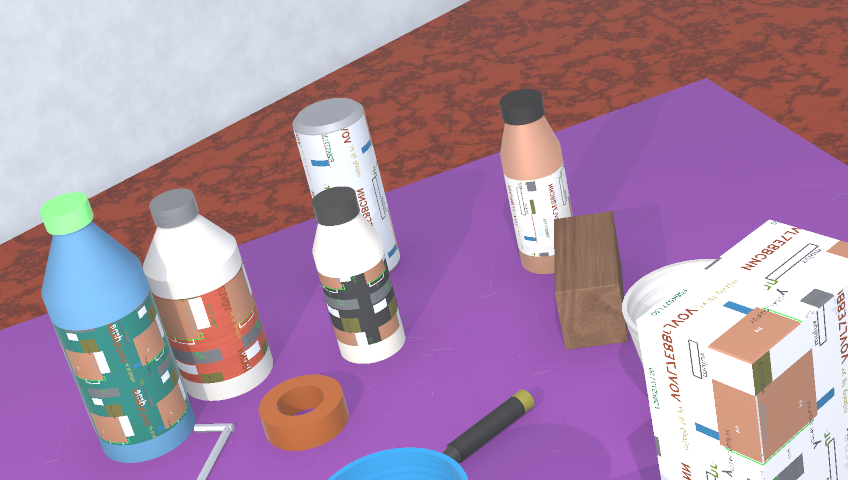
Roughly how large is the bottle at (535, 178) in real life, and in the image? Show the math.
True size ≈ 13.6 cm
Endpoints: (519, 90), (553, 272)
Size in pixels = √((553 - 519)² + (272 - 90)²) = 185 px
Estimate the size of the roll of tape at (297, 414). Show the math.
True size ≈ 5.5 cm
Endpoints: (262, 424), (344, 401)
Size in pixels = √((344 - 262)² + (424 - 401)²) = 85 px
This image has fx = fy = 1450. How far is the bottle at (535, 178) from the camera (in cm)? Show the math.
Depth = focal length × true size / size in pixels = 1450 × 13.6 / 185 = 106.6 cm
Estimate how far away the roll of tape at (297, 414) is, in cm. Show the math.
Depth = focal length × true size / size in pixels = 1450 × 5.5 / 85 = 93.8 cm
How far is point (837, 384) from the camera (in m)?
0.692
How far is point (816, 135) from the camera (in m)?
2.898
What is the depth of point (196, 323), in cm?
96.5
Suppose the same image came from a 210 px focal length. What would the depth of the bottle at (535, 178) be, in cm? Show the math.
Depth = focal length × true size / size in pixels = 210 × 13.6 / 185 = 15.4 cm
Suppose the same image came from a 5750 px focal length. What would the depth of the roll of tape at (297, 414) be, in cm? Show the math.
Depth = focal length × true size / size in pixels = 5750 × 5.5 / 85 = 372.1 cm
